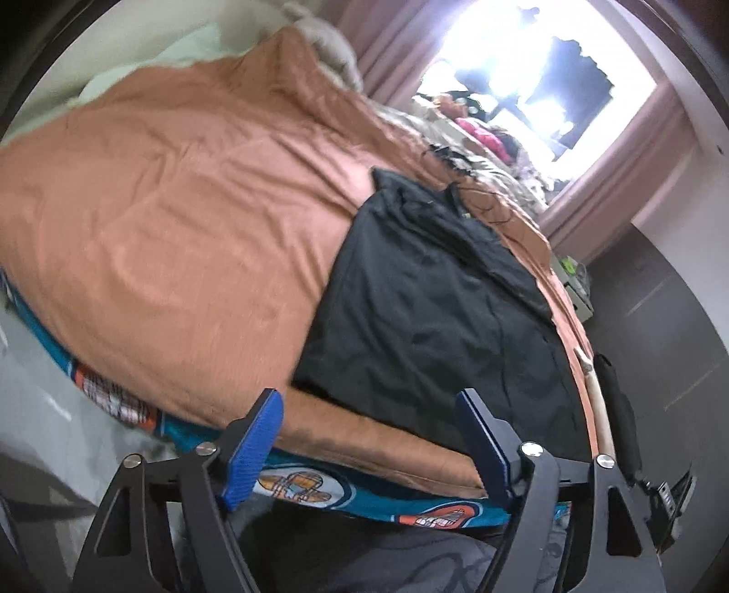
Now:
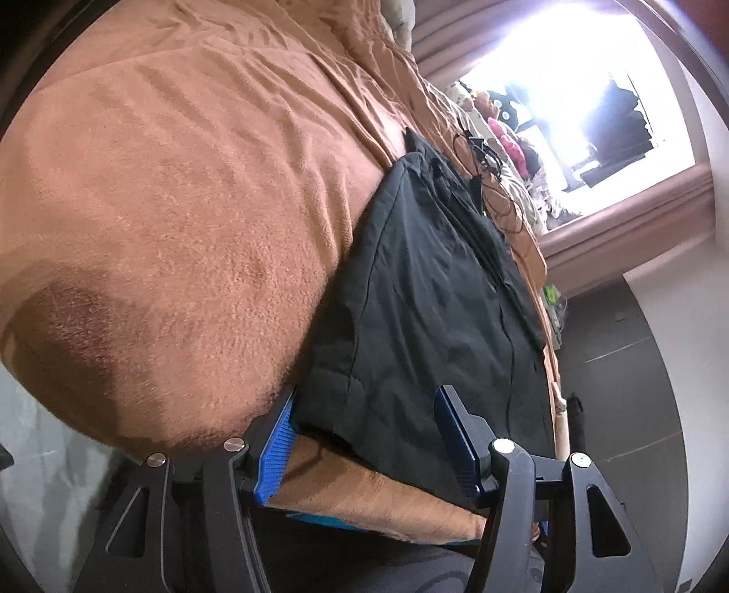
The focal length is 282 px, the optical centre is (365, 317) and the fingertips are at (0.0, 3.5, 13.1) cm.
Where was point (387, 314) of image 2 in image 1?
[352, 322]
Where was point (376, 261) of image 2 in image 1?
[341, 291]
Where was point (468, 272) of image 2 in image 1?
[438, 274]
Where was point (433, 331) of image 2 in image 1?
[397, 325]
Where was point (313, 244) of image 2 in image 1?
[300, 292]
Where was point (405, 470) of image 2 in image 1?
[383, 412]
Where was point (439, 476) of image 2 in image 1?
[417, 419]
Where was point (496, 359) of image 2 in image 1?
[472, 335]
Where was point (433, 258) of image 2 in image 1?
[398, 274]
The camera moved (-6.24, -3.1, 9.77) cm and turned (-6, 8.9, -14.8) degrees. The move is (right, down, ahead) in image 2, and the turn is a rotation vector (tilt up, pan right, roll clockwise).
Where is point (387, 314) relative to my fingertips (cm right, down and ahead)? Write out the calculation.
Match in image 1: (352, 322)
Lens distortion: small
Without the rotation = (352, 322) rotated by (6, -8.9, 14.8) degrees = (311, 283)
Parallax in x = 311 - 387 = -76 px
Pixels from centre = 311 - 365 = -54 px
Depth = (focal length * move right - pixels from centre * move ahead) / parallax = (282 * (-6.24) - (-54) * 9.77) / (-76) = (-1759.68 - (-527.58)) / (-76) = -1232.1 / (-76) = 16.2 cm
Right of the camera = (x - centre x) * depth / focal length = (387 - 365) * 16.2 / 282 = 1.3 cm
Down from the camera = (y - centre y) * depth / focal length = (314 - 317) * 16.2 / 282 = -0.2 cm
From the fingertips = (right, down, depth) - fingertips = (1.3, -0.2, 16.2) - (0.0, 3.5, 13.1) = (1.3, -3.7, 3.1) cm
Between the fingers? no
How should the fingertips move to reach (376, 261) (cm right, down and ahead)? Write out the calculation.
Match in image 1: (341, 291)
Lens distortion: small
Without the rotation = (341, 291) rotated by (6, -8.9, 14.8) degrees = (307, 249)
Parallax in x = 307 - 376 = -69 px
Pixels from centre = 307 - 365 = -58 px
Depth = (focal length * move right - pixels from centre * move ahead) / parallax = (282 * (-6.24) - (-58) * 9.77) / (-69) = (-1759.68 - (-566.66)) / (-69) = -1193.02 / (-69) = 17.3 cm
Right of the camera = (x - centre x) * depth / focal length = (376 - 365) * 17.3 / 282 = 0.7 cm
Down from the camera = (y - centre y) * depth / focal length = (261 - 317) * 17.3 / 282 = -3.4 cm
From the fingertips = (right, down, depth) - fingertips = (0.7, -3.4, 17.3) - (0.0, 3.5, 13.1) = (0.7, -6.9, 4.2) cm
Between the fingers? no
